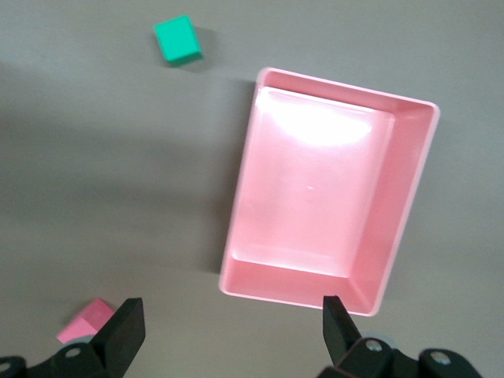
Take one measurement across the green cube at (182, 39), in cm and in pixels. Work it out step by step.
True span ~ 5.1 cm
Opposite edges: (161, 47), (196, 35)
Apparent span = sqrt((196 - 161)**2 + (47 - 35)**2) = 37 px
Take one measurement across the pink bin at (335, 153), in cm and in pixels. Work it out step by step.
True span ~ 32.2 cm
Opposite edges: (306, 305), (350, 86)
Apparent span = sqrt((350 - 306)**2 + (305 - 86)**2) = 223 px
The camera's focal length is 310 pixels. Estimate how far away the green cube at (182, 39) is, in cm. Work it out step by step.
Depth = focal length * true span / apparent span = 310 * 5.1 / 37 = 42.7 cm
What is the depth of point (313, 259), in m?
0.545
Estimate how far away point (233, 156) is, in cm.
50.1
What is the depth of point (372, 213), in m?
0.515
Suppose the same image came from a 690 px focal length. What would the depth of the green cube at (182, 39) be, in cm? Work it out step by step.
Depth = focal length * true span / apparent span = 690 * 5.1 / 37 = 95.1 cm
